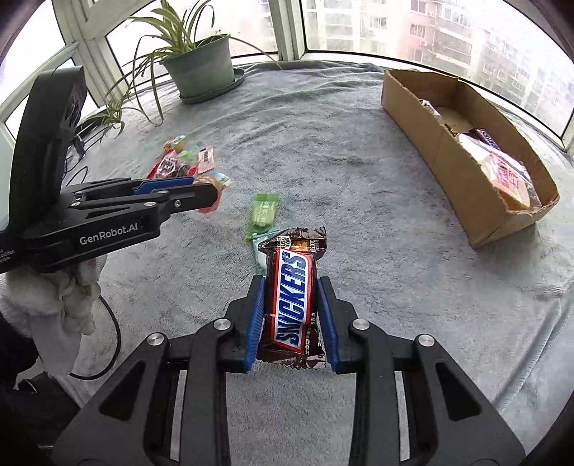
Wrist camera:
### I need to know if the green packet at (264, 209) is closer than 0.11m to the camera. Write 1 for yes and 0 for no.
0

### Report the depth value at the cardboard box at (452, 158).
about 0.156m

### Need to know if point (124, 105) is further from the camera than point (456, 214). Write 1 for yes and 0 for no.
1

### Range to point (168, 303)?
about 0.168m

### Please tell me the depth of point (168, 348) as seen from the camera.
about 0.063m

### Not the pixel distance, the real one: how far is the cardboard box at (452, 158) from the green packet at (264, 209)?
about 0.185m

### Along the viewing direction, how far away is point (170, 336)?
about 0.152m

